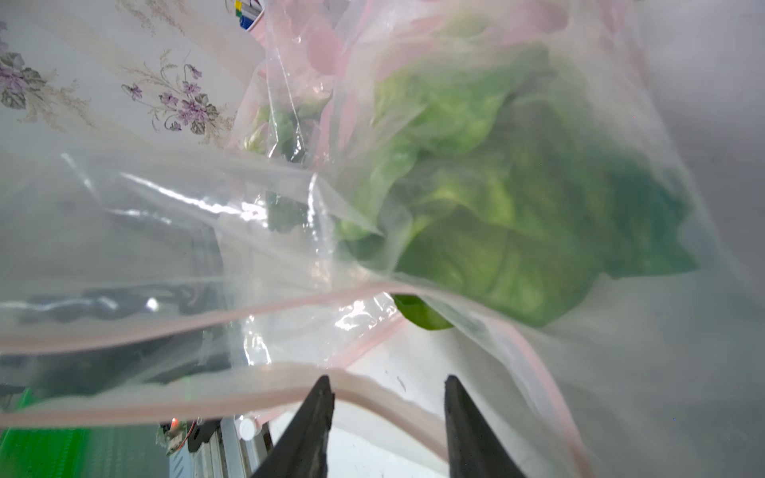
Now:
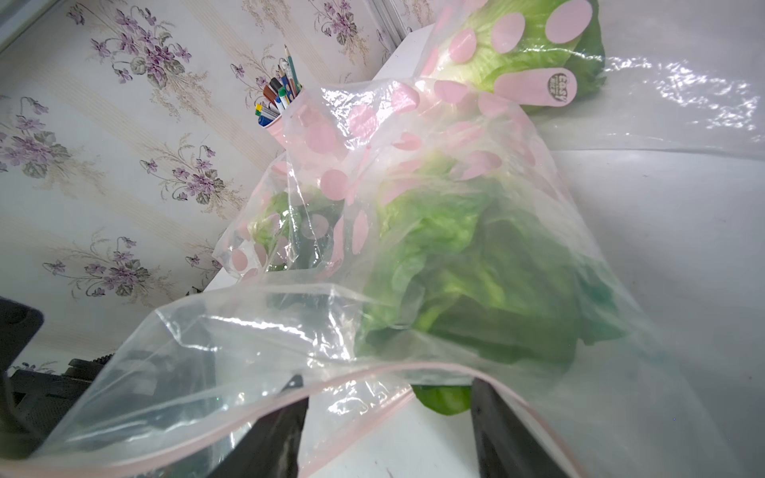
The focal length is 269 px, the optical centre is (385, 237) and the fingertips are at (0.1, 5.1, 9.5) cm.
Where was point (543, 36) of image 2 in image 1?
out of view
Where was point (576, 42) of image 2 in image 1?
out of view
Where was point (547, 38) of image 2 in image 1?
out of view
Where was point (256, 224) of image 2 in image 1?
[246, 139]
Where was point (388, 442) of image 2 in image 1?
[399, 351]
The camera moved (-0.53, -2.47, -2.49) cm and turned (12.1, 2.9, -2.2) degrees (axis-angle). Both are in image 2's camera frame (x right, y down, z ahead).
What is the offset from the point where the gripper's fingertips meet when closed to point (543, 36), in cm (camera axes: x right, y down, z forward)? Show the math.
In image 1: out of view, so can't triangulate
Depth by eye ≈ 19.2 cm
Right of the camera ≈ 11.3 cm
Down from the camera ≈ -13.4 cm
From the fingertips = (right, down, depth) − fingertips = (11.3, -13.4, 19.2) − (0.1, 5.1, 9.5) = (11.2, -18.5, 9.7) cm
Between the fingers? no
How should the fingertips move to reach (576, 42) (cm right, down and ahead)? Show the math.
In image 1: out of view, so can't triangulate
Depth by eye ≈ 18.0 cm
Right of the camera ≈ 12.9 cm
Down from the camera ≈ -12.2 cm
From the fingertips = (right, down, depth) − fingertips = (12.9, -12.2, 18.0) − (0.1, 5.1, 9.5) = (12.8, -17.3, 8.5) cm
Between the fingers? no
